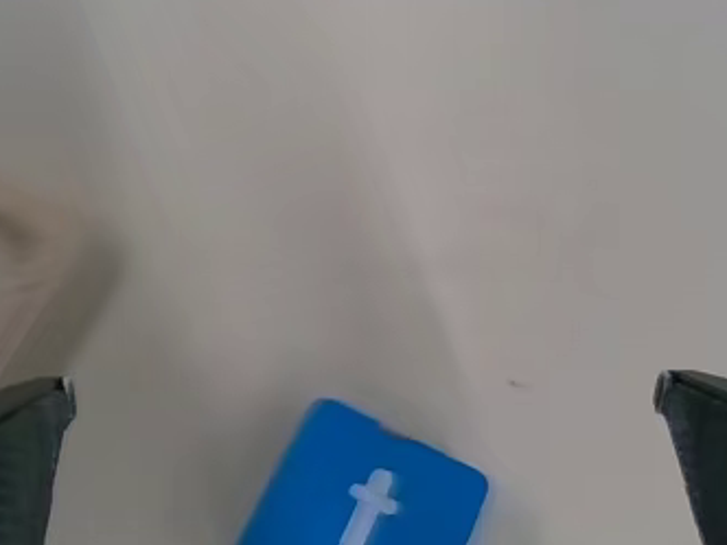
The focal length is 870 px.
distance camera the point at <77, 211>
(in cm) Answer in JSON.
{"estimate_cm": 16.4}

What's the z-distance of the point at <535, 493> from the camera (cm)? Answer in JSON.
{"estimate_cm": 14.3}

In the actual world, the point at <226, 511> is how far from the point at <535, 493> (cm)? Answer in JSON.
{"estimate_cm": 5.1}

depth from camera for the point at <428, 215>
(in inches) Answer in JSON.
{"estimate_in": 6.9}

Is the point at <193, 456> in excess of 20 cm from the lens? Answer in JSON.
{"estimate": false}

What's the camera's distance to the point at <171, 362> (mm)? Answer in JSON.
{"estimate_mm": 150}

